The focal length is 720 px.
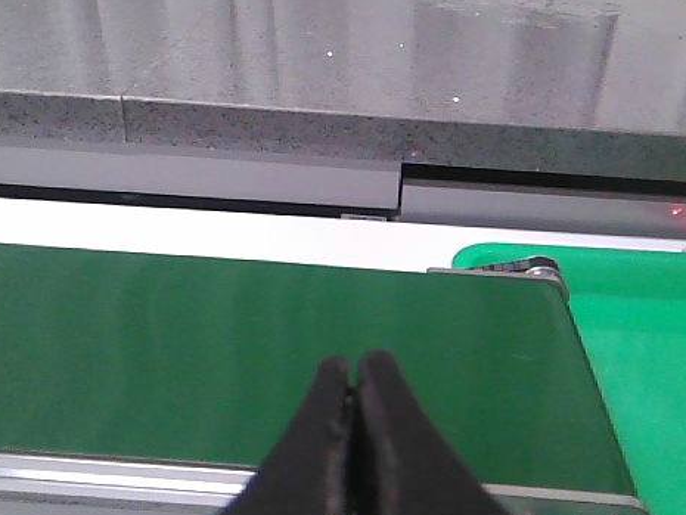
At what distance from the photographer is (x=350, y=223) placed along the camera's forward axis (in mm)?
598

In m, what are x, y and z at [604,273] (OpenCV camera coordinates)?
(0.183, 0.011, 0.509)

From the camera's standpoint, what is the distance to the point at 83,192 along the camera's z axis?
0.618m

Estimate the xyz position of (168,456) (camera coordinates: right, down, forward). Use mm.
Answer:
(-68, 77, 292)

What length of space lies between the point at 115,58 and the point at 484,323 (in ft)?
1.448

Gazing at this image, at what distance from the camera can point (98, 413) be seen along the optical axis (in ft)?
1.012

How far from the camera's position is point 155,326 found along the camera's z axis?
0.359 m

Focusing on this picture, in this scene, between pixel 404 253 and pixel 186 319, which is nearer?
pixel 186 319

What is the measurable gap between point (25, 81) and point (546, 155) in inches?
16.37

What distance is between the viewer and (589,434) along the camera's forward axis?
309 millimetres

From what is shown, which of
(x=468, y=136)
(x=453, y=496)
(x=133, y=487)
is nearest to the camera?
(x=453, y=496)

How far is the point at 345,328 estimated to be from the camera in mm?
364

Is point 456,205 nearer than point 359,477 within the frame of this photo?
No

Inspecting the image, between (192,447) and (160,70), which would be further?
(160,70)

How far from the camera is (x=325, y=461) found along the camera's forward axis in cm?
8.3

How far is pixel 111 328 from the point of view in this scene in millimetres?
356

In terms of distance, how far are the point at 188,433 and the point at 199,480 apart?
0.021 m

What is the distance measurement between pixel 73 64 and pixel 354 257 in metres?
0.300

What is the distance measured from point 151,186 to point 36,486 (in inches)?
13.75

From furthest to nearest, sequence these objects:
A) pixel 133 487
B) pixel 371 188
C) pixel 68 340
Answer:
1. pixel 371 188
2. pixel 68 340
3. pixel 133 487

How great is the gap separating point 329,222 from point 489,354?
27.1 cm

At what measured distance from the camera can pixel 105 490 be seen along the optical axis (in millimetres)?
292

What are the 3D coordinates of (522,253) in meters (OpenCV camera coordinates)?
(0.126, -0.003, 0.510)
